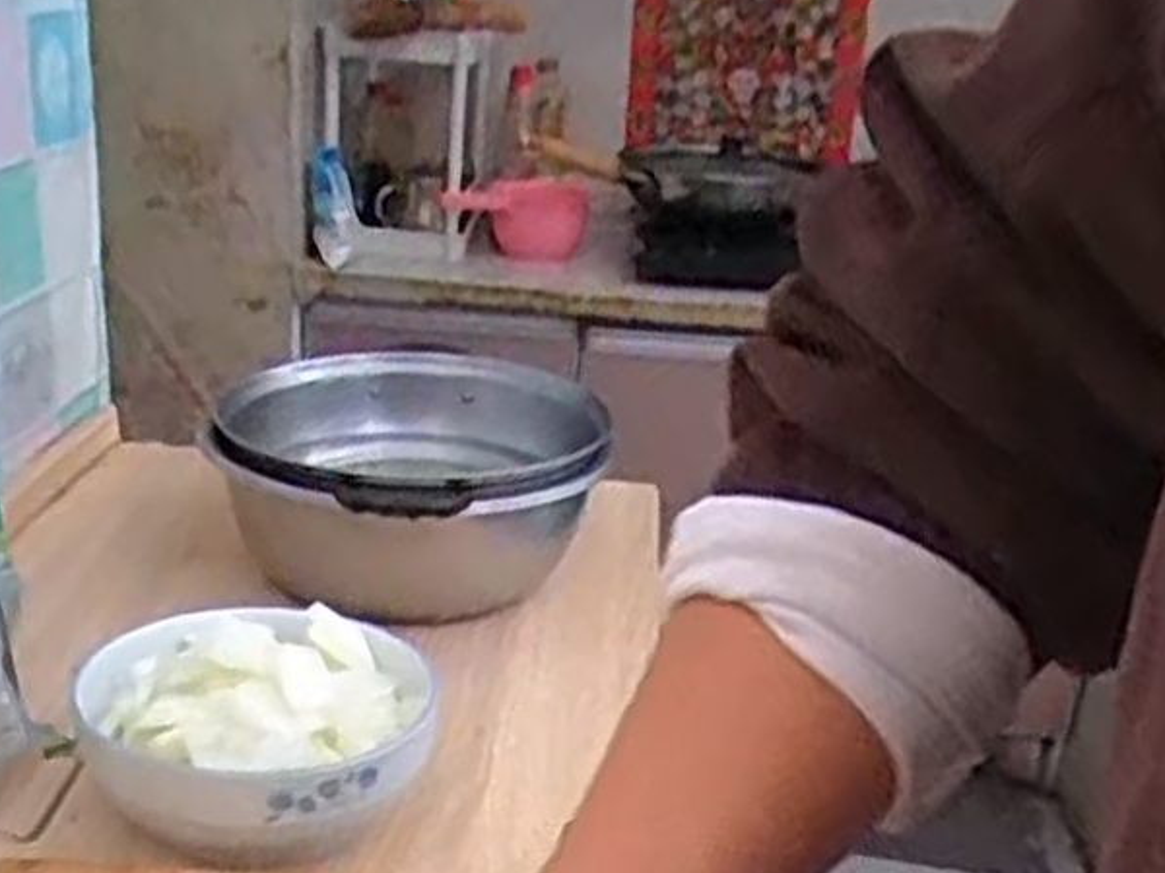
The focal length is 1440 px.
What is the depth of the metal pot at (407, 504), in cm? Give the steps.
Edges: (207, 450), (610, 450)
Physical size ≈ 28.0 cm
Apparent size = 610 − 207 = 403 px
Depth = focal length × physical size ÷ apparent size = 1440 × 28.0 ÷ 403 = 100.0 cm
